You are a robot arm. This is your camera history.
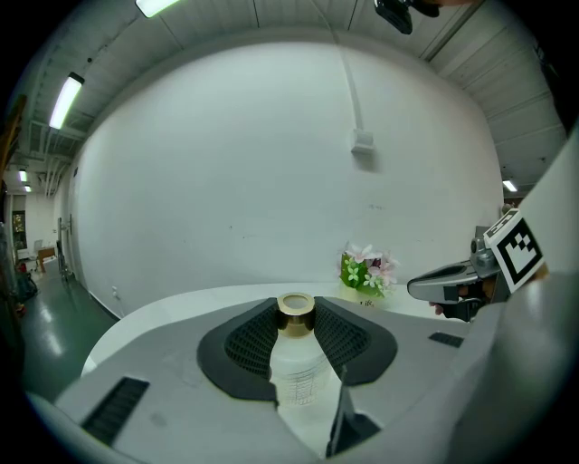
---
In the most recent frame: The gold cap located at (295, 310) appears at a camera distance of 3.8 in.
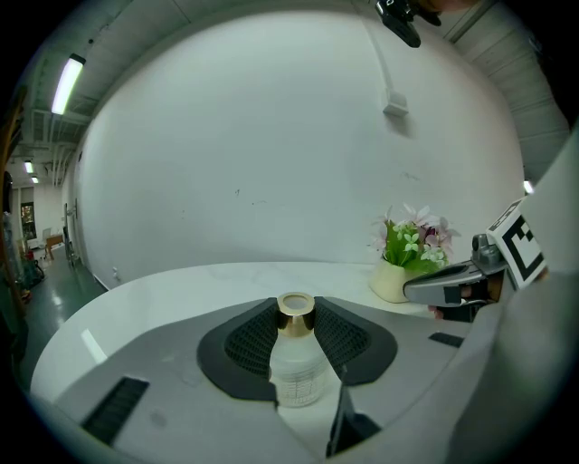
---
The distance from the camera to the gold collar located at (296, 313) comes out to 3.7 in.
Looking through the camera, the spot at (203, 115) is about 14.5 in away.
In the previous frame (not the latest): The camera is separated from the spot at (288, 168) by 19.3 in.
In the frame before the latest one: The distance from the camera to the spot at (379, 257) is 11.2 in.
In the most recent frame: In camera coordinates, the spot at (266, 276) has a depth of 12.9 in.
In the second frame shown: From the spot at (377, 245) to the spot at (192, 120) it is 28.7 in.
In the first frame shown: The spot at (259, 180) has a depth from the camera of 19.5 in.
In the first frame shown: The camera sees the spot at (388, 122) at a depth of 18.1 in.
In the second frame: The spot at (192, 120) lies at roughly 14.7 in from the camera.
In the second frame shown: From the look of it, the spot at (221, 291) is 10.0 in from the camera.
